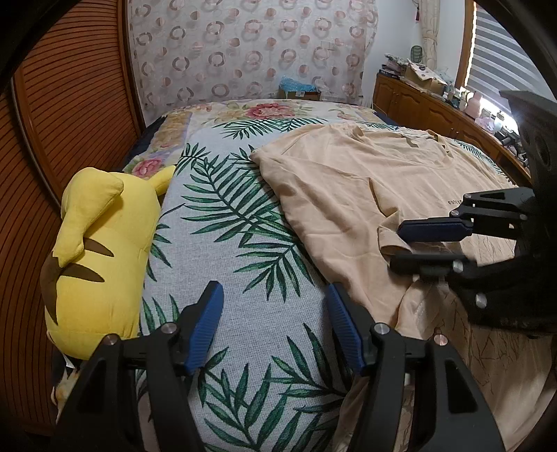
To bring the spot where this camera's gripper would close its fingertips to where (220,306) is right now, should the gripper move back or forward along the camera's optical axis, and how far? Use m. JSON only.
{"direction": "back", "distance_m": 0.020}

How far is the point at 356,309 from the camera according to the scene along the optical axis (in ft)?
0.289

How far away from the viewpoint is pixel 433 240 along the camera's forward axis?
0.125 metres

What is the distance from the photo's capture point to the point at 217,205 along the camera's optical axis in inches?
6.72

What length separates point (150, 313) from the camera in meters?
0.110

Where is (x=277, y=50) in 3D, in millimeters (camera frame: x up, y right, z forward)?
(1589, 17, 1383)

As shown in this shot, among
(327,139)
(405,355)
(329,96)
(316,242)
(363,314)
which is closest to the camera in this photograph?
(405,355)

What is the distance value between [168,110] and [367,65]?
201.5 centimetres

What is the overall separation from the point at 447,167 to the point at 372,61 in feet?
7.135

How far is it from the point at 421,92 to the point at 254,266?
195.0cm

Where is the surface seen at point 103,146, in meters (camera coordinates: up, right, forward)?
(0.333, -0.681, 0.586)

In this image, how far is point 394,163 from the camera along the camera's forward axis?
21.3cm

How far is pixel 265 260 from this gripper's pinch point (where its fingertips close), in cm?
1.9

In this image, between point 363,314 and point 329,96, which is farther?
point 329,96

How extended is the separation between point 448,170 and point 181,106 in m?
2.094

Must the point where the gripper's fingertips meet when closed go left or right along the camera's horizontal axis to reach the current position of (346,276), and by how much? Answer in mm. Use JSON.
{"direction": "right", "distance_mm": 41}

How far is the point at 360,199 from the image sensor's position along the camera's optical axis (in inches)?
6.53

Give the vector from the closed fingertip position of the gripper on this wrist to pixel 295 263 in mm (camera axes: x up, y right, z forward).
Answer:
(14, 13, 8)

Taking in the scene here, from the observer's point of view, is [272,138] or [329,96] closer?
[272,138]

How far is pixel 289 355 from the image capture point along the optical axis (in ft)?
0.331

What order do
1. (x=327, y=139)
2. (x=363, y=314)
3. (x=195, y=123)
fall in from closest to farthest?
(x=363, y=314)
(x=327, y=139)
(x=195, y=123)

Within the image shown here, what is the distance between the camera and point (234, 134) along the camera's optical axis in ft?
0.828

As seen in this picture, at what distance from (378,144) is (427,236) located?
0.167 m

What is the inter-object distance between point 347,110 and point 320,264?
1.382 meters

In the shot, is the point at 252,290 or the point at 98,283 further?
the point at 98,283

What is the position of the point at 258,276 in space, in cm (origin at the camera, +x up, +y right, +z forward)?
(-2.9, -1.1, 13.2)

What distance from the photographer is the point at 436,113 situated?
1.094m
